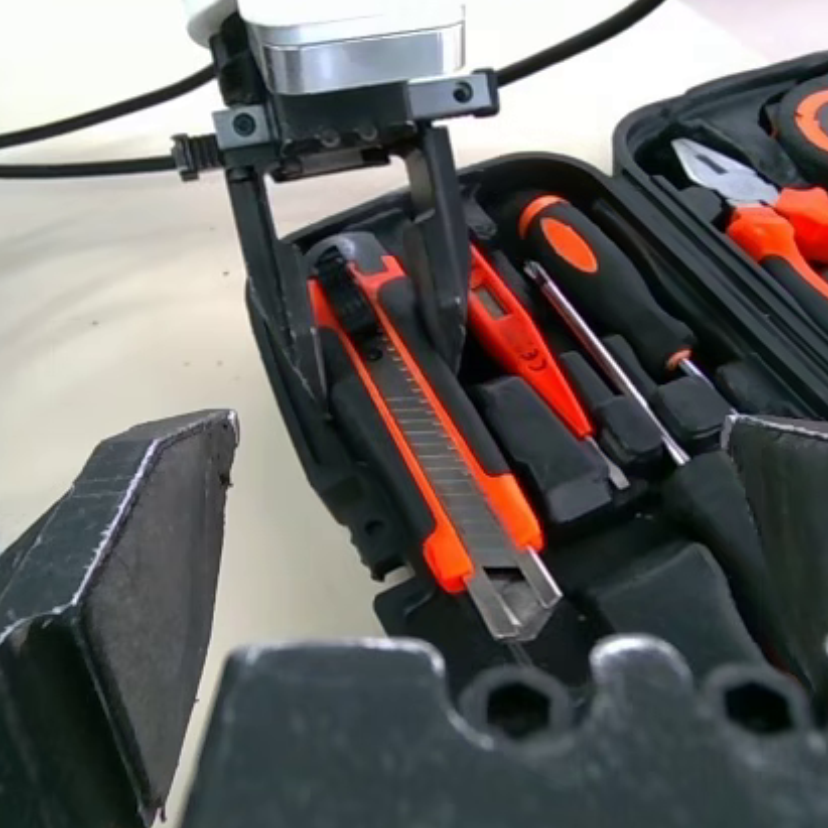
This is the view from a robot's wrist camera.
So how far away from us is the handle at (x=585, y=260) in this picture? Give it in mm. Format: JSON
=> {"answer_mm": 274}
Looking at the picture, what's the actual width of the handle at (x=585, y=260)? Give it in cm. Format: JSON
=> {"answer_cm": 2.3}
